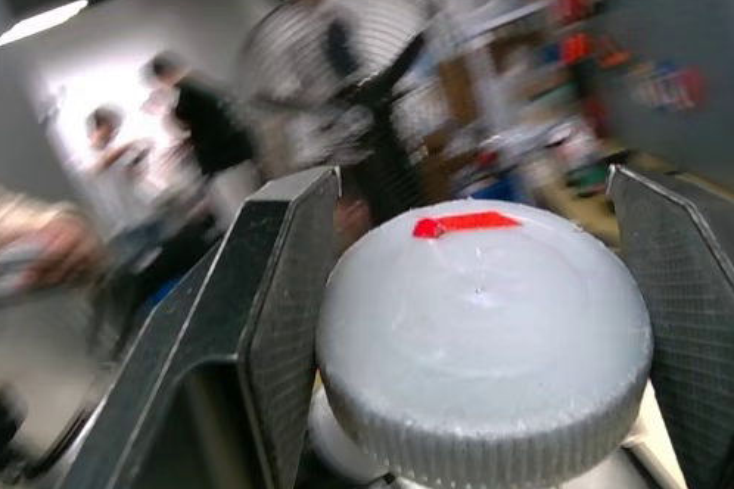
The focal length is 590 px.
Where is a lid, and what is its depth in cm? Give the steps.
Location: (484, 363)
Edge pixels: (317, 348), (652, 348)
Size in pixels = 652 - 317 = 335 px
Actual size ~ 4.5 cm
Depth = focal length * actual size / size in pixels = 590 * 4.5 / 335 = 7.9 cm
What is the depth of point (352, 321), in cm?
8.1
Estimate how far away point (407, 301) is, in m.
0.082
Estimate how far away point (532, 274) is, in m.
0.084
